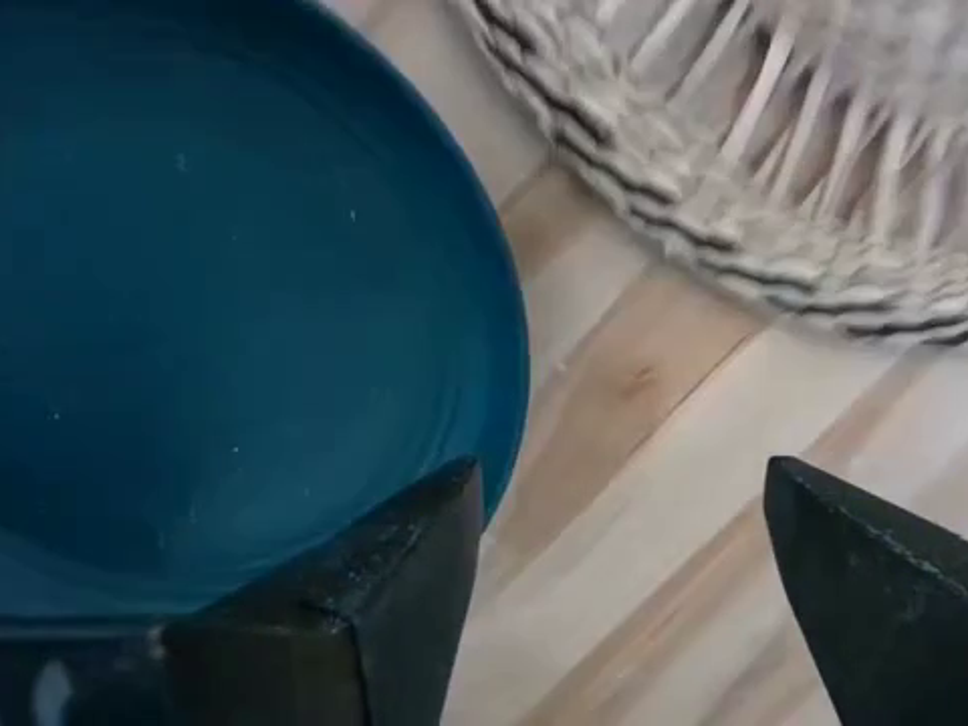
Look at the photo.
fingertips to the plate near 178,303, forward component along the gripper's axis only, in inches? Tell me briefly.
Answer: The plate near 178,303: 3.1 inches.
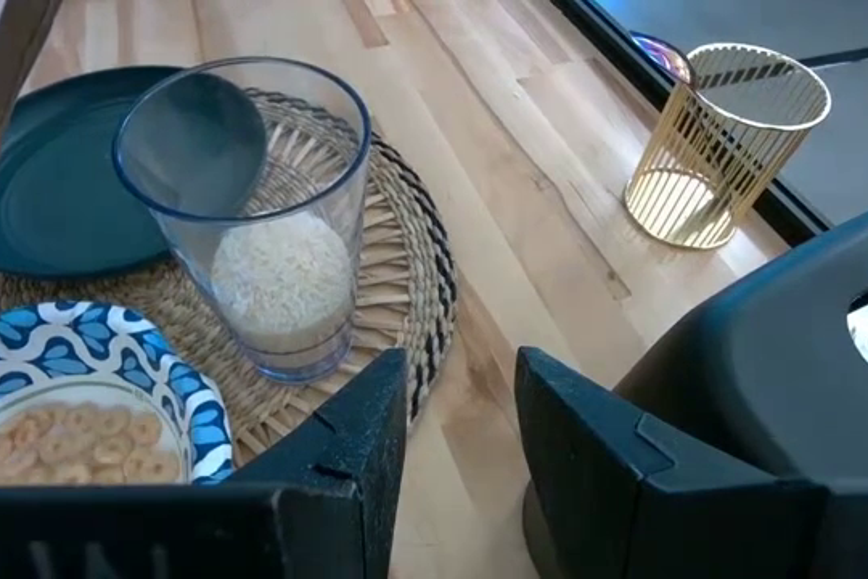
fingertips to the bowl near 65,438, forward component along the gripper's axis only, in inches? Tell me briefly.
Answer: The bowl near 65,438: 4.7 inches.
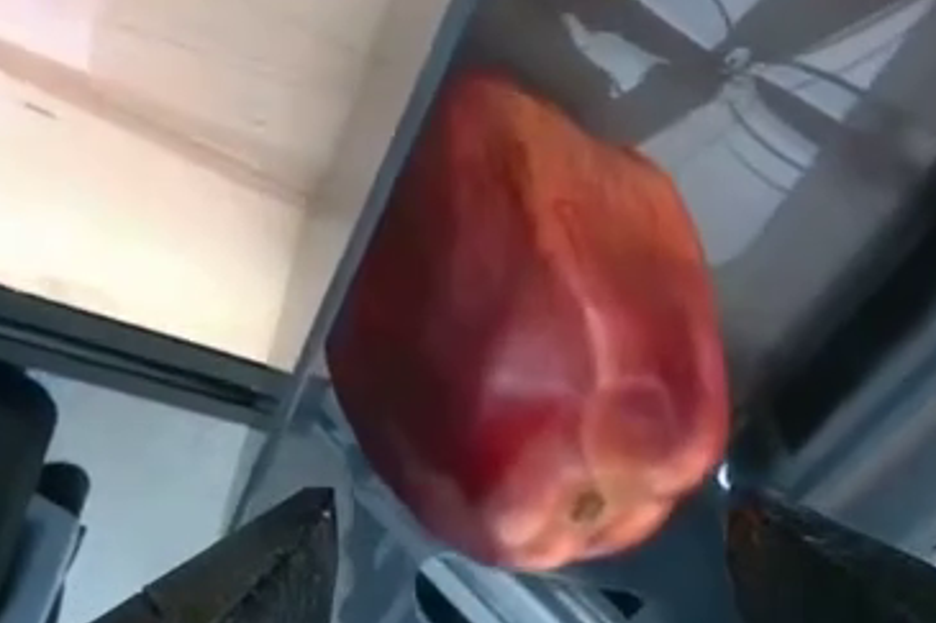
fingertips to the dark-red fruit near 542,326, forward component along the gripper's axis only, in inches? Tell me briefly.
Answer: The dark-red fruit near 542,326: 0.9 inches.
